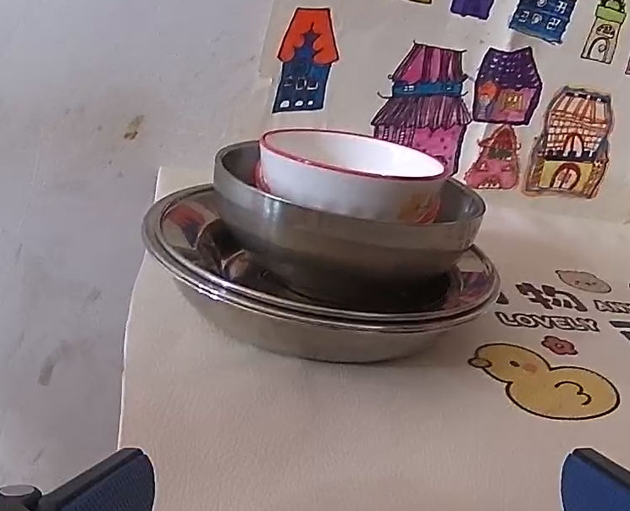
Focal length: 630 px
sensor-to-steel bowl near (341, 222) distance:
25.1 cm
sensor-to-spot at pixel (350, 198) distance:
25.8 cm
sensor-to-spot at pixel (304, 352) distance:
24.6 cm
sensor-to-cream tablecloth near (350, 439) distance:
20.9 cm
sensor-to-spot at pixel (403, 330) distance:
22.7 cm
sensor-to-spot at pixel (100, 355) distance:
51.6 cm
